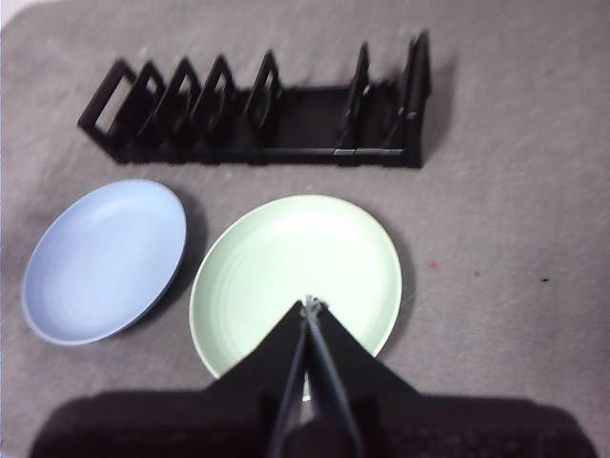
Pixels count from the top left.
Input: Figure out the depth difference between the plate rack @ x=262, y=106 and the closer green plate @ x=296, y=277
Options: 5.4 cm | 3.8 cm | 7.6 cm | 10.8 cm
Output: 10.8 cm
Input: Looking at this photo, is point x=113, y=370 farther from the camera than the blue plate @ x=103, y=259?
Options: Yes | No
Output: No
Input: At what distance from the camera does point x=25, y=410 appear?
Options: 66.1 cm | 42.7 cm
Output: 42.7 cm
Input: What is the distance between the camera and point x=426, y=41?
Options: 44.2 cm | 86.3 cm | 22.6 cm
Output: 44.2 cm
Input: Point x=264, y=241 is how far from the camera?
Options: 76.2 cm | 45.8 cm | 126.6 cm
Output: 45.8 cm
